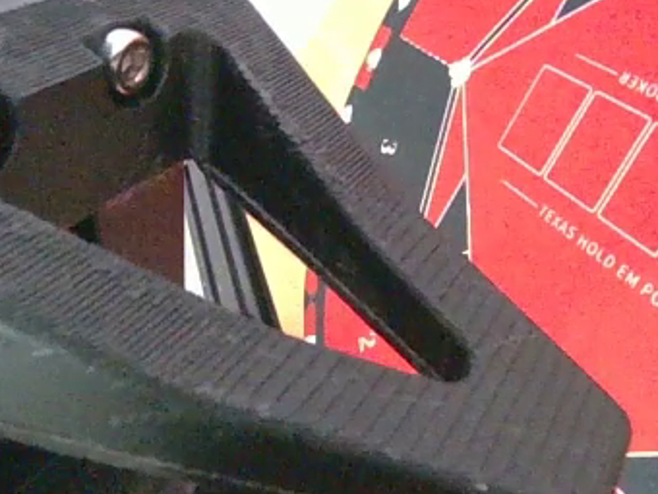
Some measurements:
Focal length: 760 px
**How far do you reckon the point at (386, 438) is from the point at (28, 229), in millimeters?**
Around 34 mm.

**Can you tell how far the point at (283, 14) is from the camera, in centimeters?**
Somewhere near 63 cm.

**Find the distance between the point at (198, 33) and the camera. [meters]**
It's 0.09 m away.

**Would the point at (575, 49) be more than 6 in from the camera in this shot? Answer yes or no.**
Yes

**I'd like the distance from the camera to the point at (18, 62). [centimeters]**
Roughly 7 cm.

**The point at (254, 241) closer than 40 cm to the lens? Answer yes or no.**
No

